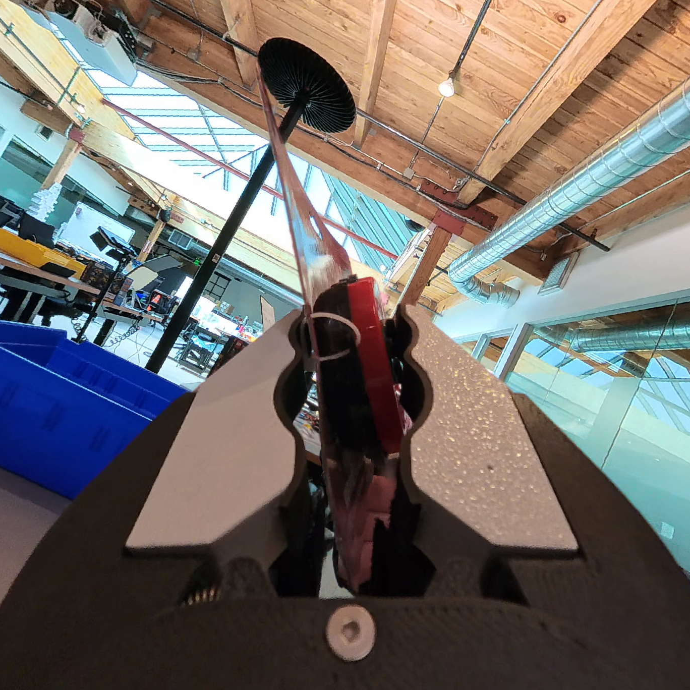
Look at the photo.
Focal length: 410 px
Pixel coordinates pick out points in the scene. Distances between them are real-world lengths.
**Question:** Next, the distance between the spot at pixel x=184, y=32 and the spot at pixel x=290, y=471. Roughly is fine. Say it as you would aloud.
**Answer:** Five hundred thirty-four centimetres.

**Question:** Estimate the camera's range to the spot at pixel x=601, y=284. Roughly is fine. Say it as you would aloud.
**Answer:** Three hundred thirty-three centimetres.

**Question:** From where the camera is, is the spot at pixel x=290, y=471 the more distant one compared to the spot at pixel x=162, y=78? (Y/N)
**Answer:** N.

**Question:** Work out which of the spot at pixel x=162, y=276 and the spot at pixel x=630, y=131 is closer to the camera.
**Answer:** The spot at pixel x=630, y=131.

**Question:** Taking 3.6 centimetres as the threshold, is the spot at pixel x=454, y=556 beyond it from the camera? (Y/N)
**Answer:** Y.

**Question:** Compute the depth of the spot at pixel x=184, y=32 in camera coordinates. Roughly is fine. Say it as you would aloud.
**Answer:** Four hundred twelve centimetres.

